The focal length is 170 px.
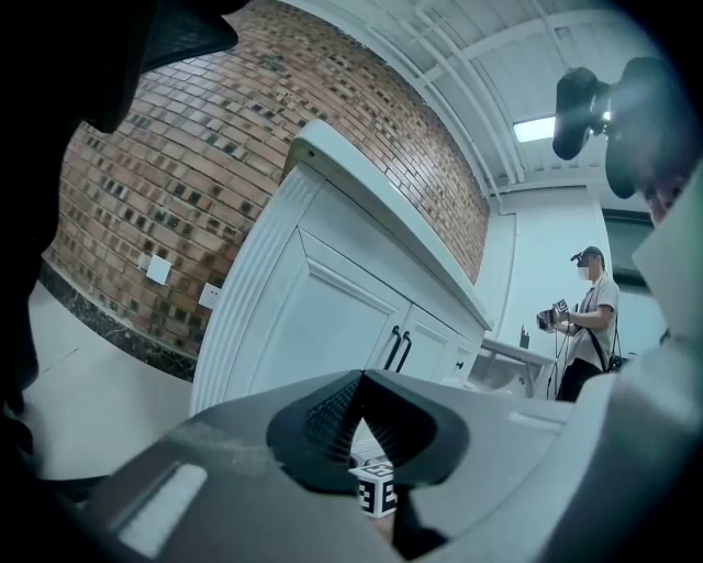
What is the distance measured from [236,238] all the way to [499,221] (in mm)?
2527

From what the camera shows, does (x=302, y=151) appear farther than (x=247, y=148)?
No

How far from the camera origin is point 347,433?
0.275ft

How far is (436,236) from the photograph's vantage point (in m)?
0.32

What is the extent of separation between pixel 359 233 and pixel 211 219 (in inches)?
23.35

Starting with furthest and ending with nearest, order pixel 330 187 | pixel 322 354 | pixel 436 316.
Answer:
pixel 436 316 → pixel 322 354 → pixel 330 187

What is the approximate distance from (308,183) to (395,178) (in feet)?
2.87

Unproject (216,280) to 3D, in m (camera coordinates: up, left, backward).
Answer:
(0.010, 0.511, -0.511)

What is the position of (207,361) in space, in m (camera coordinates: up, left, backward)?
(-0.108, 0.206, -0.173)

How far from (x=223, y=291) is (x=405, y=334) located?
353mm

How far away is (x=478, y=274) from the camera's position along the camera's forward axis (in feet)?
5.26

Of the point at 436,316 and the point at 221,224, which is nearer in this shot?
the point at 436,316

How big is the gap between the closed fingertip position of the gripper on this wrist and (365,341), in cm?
21.5

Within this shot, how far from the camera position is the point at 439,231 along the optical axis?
1.15m

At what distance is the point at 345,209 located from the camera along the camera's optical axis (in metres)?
0.26

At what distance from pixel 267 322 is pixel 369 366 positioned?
0.737ft

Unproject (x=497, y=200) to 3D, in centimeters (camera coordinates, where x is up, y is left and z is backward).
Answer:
(111.6, -190.7, -169.1)

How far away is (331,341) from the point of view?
0.911ft

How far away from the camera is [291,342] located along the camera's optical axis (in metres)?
0.24

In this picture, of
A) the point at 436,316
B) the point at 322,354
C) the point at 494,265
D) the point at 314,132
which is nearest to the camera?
the point at 314,132

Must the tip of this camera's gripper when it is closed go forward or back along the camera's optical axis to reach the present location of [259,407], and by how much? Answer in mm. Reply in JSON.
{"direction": "back", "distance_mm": 55}

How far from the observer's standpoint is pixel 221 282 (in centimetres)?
51.9

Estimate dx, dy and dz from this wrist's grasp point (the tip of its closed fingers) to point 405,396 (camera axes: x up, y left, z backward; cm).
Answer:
(-0.1, -1.7, 4.0)

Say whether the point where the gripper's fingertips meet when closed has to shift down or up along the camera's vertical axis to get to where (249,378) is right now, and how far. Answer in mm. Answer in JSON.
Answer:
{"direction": "down", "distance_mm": 91}

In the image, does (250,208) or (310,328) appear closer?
(310,328)

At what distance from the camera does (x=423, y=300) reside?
1.277 feet

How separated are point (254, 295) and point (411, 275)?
0.30 metres
